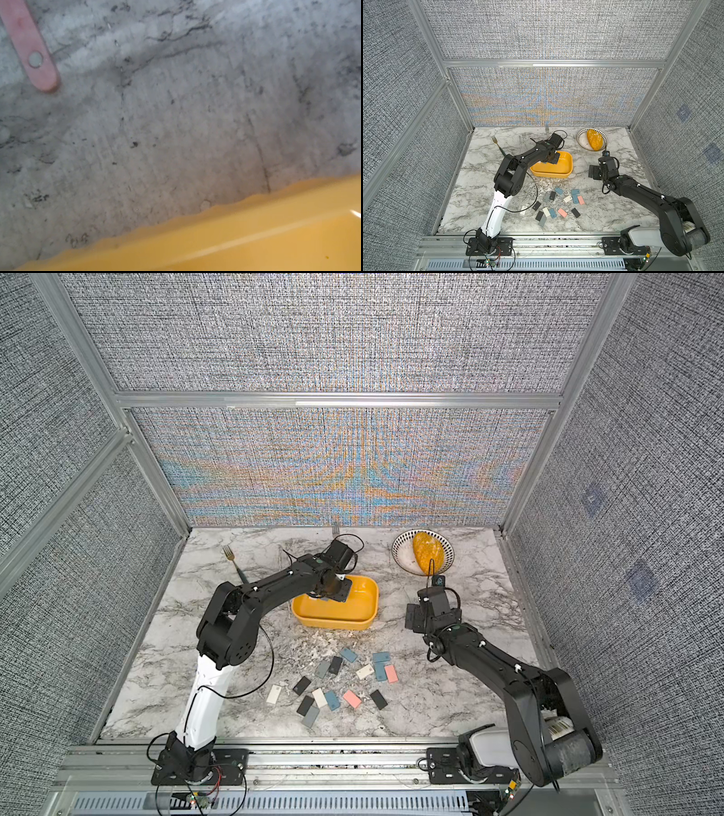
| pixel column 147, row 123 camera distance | 11 centimetres |
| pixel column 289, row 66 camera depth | 12 centimetres |
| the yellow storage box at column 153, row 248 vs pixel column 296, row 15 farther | pixel column 296, row 15 |
